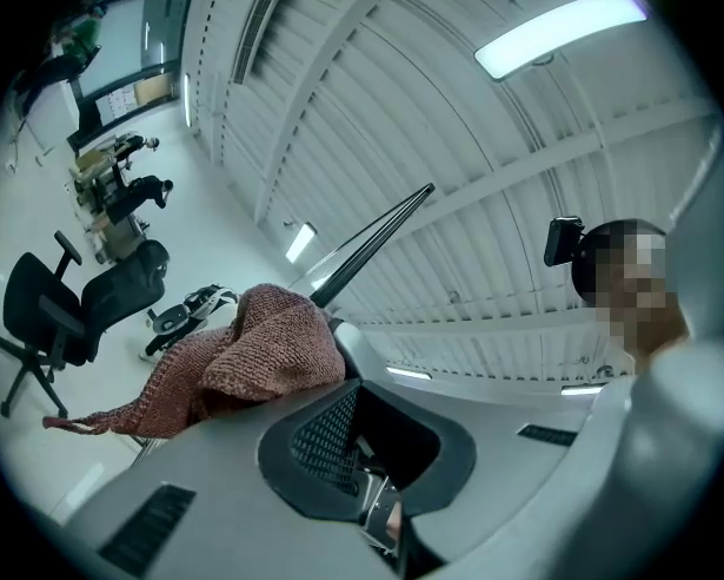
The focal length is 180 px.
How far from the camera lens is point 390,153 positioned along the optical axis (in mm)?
1305

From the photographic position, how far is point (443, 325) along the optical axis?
2.371m

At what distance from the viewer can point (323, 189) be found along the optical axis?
2.003 meters

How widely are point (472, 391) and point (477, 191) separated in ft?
11.365

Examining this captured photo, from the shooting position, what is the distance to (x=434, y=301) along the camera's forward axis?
87.41 inches

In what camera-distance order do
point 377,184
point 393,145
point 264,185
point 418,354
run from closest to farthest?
point 393,145 → point 377,184 → point 264,185 → point 418,354

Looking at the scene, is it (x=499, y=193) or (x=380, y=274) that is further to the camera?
(x=380, y=274)

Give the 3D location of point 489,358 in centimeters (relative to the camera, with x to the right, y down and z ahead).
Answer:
(196.6, 107.6, 231.8)

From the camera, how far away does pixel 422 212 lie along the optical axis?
148.2 cm

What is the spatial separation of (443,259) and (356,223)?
1106 millimetres

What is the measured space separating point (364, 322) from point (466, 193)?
319.6 cm

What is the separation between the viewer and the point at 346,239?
7.900ft

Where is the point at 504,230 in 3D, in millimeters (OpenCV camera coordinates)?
(1172, -489, 1193)

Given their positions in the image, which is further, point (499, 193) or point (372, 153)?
point (372, 153)

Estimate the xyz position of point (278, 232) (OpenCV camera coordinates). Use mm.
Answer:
(-1743, -1190, 3430)

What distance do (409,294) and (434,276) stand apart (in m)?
0.545

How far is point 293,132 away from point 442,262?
2261mm

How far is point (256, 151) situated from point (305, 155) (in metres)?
1.189

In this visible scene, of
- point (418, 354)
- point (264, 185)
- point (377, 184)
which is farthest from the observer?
point (418, 354)

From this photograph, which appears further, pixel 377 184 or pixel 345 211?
pixel 345 211

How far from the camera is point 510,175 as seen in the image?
859mm

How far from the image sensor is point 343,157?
155.6 cm

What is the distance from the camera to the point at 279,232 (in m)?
3.394
